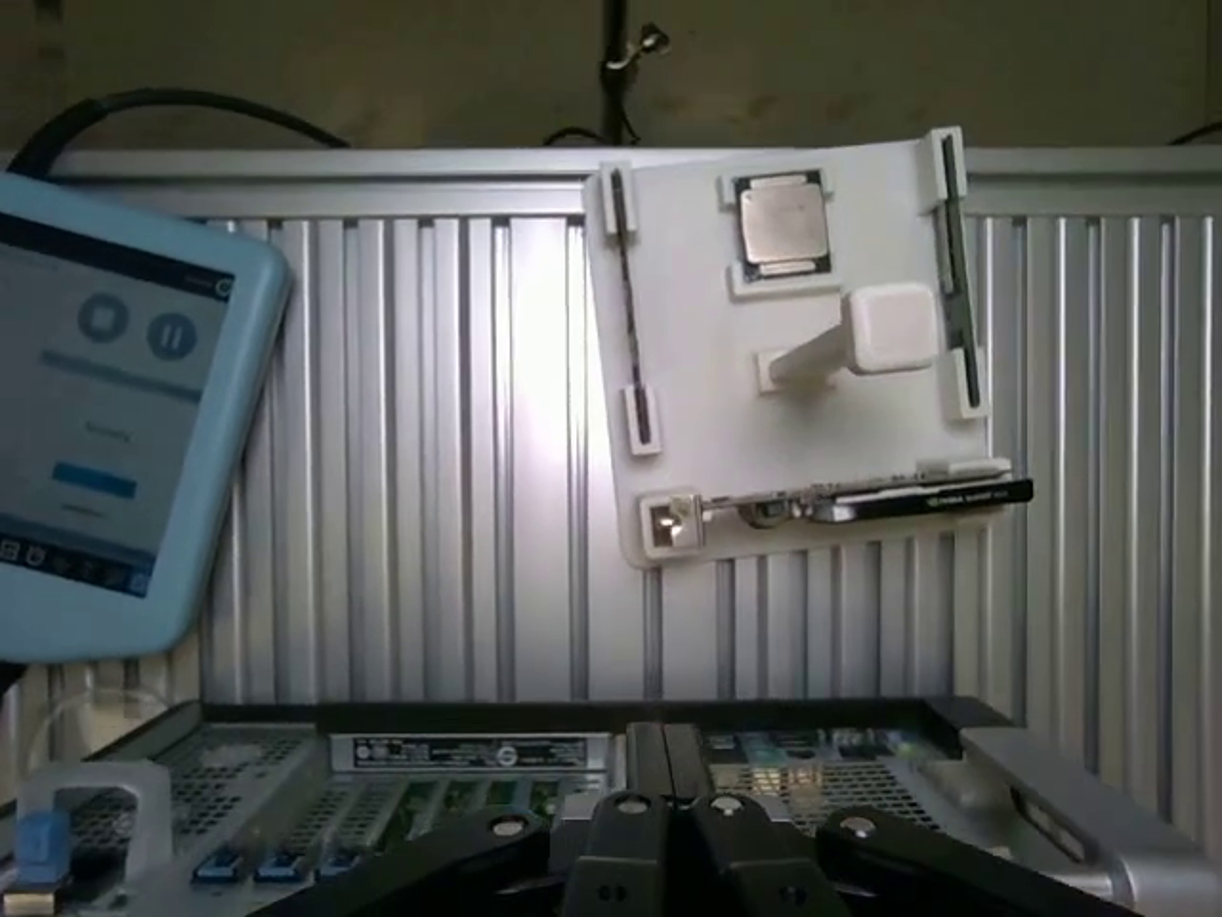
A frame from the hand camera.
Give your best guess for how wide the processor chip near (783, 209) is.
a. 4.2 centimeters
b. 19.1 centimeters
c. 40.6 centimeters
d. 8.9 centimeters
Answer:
a.
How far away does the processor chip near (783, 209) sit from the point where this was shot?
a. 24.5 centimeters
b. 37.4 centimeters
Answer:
b.
